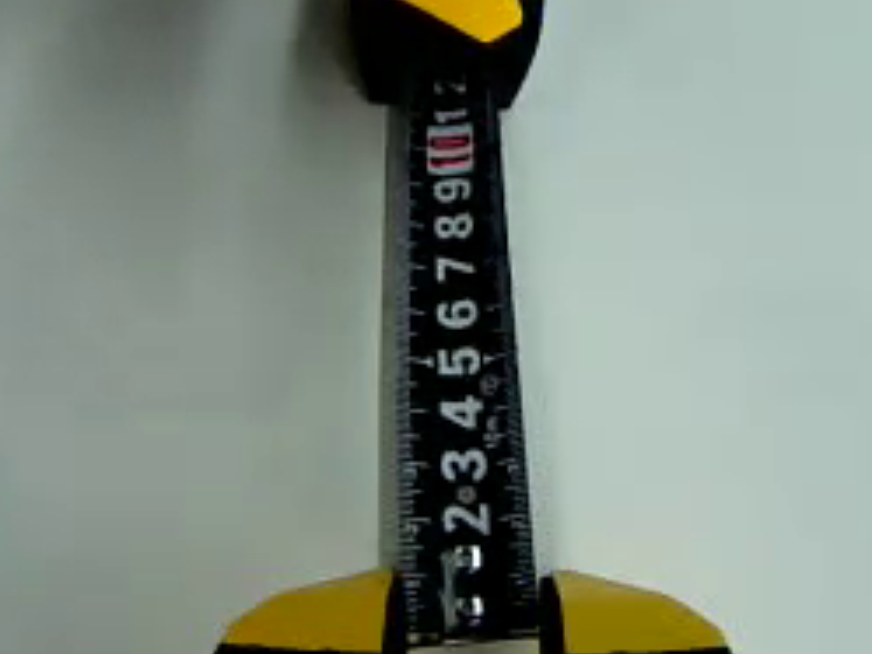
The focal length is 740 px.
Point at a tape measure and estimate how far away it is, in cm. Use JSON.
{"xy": [460, 445], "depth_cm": 12.2}
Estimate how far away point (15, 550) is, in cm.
12.1
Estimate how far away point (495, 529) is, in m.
0.115
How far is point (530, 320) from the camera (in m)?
0.156
